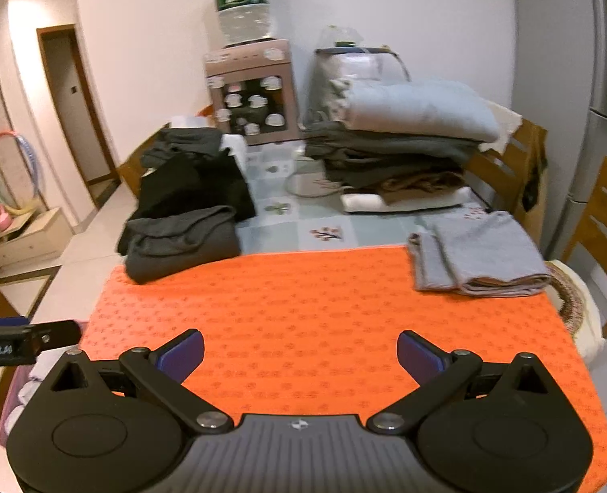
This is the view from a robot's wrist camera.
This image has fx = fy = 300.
nearer the camera, point column 268, row 229 or point column 346, row 38:
point column 268, row 229
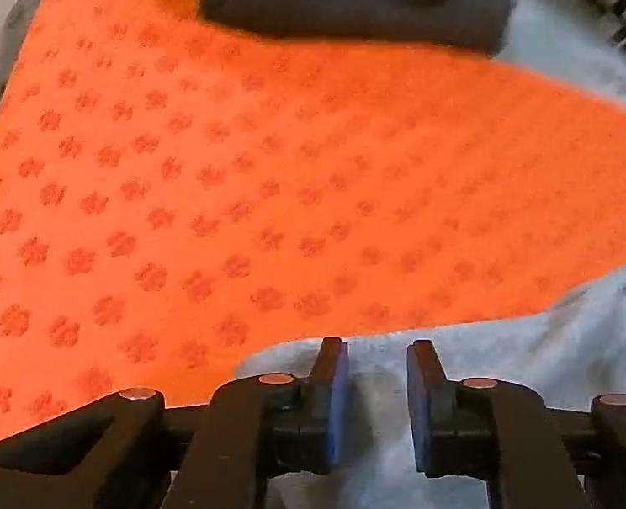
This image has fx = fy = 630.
nearer the camera, point column 206, row 496 or point column 257, row 186:
point column 206, row 496
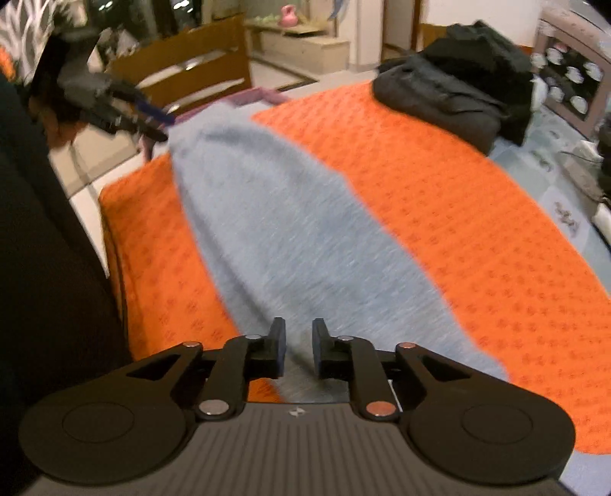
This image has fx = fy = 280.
nearer the camera, point column 176, row 313 or point column 179, row 218:
point column 176, row 313
